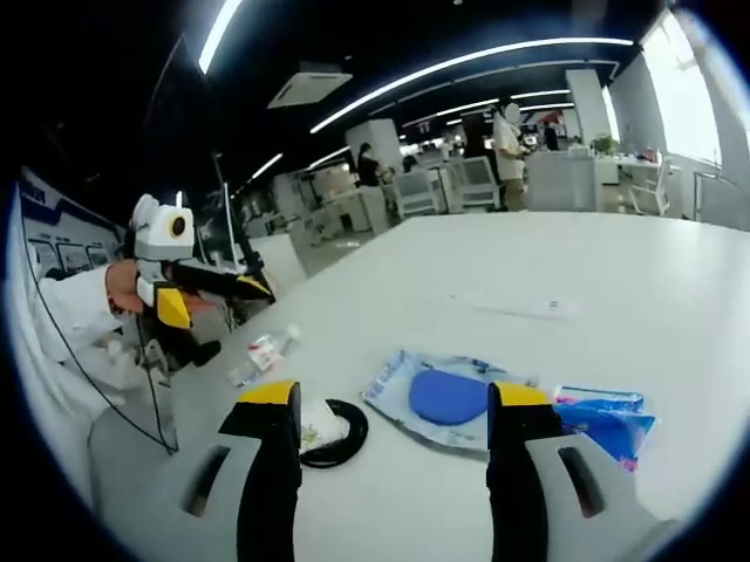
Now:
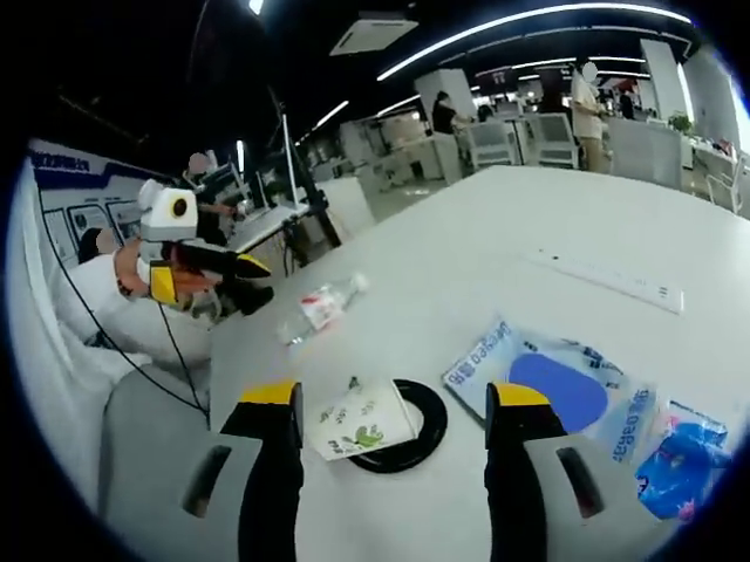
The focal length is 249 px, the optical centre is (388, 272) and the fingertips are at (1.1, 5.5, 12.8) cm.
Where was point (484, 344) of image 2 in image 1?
[389, 368]
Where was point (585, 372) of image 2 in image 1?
[473, 377]
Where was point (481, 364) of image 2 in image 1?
[388, 382]
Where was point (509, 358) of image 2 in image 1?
[410, 376]
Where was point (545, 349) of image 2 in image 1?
[439, 365]
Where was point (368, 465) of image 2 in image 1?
[307, 461]
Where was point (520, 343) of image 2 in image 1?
[419, 364]
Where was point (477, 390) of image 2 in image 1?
[387, 401]
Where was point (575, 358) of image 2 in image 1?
[465, 369]
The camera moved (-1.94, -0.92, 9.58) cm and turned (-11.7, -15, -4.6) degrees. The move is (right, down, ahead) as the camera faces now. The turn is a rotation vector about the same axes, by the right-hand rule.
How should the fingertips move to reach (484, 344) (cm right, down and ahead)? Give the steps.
Match in image 1: (389, 368)
Lens distortion: too large to triangulate
Depth: about 24.0 cm
Right of the camera: about 10.1 cm
Down from the camera: about 7.6 cm
Offset = (right, down, depth) - fingertips = (10.1, 7.6, 24.0) - (1.1, 5.5, 12.8) = (9.0, 2.1, 11.2) cm
Between the fingers? no
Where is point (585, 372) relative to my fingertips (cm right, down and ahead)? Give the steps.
Match in image 1: (473, 377)
Lens distortion: too large to triangulate
Depth: about 16.7 cm
Right of the camera: about 18.8 cm
Down from the camera: about 9.6 cm
Offset = (right, down, depth) - fingertips = (18.8, 9.6, 16.7) - (1.1, 5.5, 12.8) = (17.7, 4.1, 3.9) cm
Between the fingers? no
